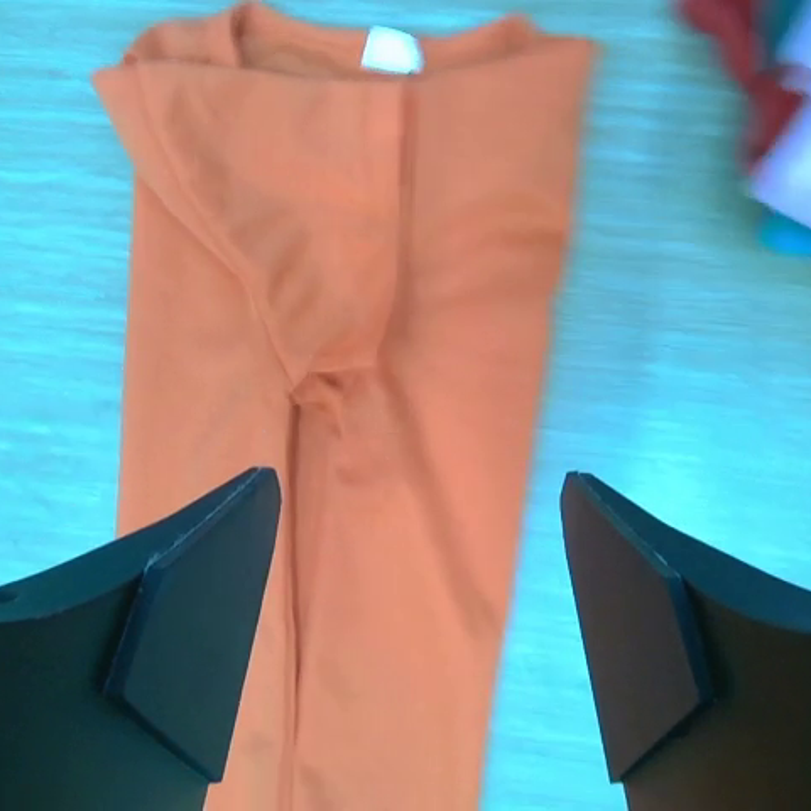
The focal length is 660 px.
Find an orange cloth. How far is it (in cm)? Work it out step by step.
Location: (350, 245)
Endpoints: (124, 401), (533, 422)
Apparent size = sqrt((533 - 124)^2 + (422 - 401)^2) = 410 px
Actual size ≈ 22.5 cm
Distance = focal length * actual size / apparent size = 660 * 22.5 / 410 = 36.2 cm
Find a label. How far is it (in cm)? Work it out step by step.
Location: (392, 51)
Endpoints: (365, 46), (422, 55)
Apparent size = sqrt((422 - 365)^2 + (55 - 46)^2) = 58 px
Actual size ≈ 3.0 cm
Distance = focal length * actual size / apparent size = 660 * 3.0 / 58 = 34.1 cm
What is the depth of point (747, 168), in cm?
33.1
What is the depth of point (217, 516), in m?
0.108
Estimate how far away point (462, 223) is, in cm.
34.1
